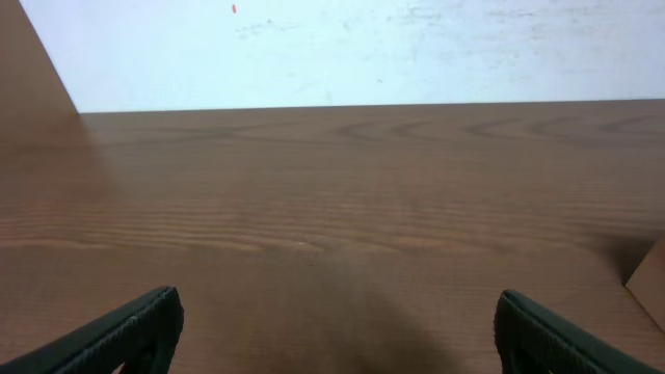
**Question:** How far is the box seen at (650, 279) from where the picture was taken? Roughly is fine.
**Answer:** about 0.25 m

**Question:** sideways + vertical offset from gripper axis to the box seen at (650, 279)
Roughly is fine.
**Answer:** right 0.24 m and down 0.10 m

